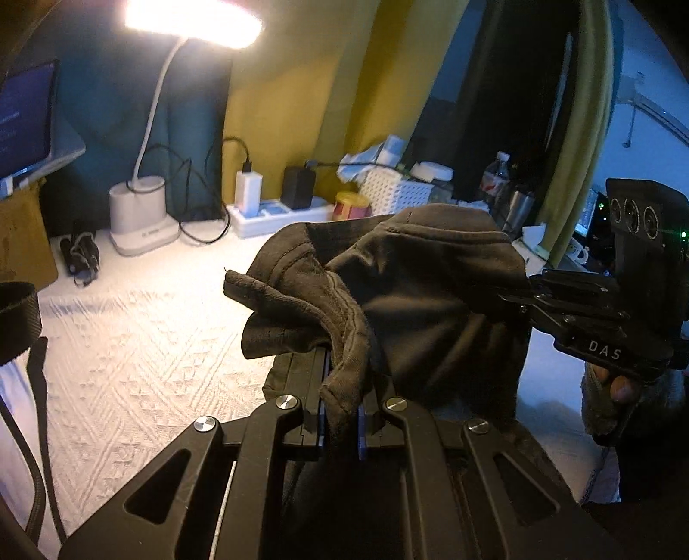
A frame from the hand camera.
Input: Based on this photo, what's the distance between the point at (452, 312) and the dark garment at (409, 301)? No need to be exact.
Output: Around 3 cm.
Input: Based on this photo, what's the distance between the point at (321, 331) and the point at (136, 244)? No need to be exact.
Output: Around 31 cm.
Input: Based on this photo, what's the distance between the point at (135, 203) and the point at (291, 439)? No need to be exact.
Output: Around 36 cm.
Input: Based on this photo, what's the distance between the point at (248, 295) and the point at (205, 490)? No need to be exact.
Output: Around 9 cm.
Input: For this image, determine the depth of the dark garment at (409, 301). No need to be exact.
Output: Around 15 cm.
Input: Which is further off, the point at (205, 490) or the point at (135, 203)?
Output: The point at (135, 203), it's more distant.
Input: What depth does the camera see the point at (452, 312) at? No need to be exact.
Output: Depth: 16 cm.
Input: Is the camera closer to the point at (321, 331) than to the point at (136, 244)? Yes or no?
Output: Yes
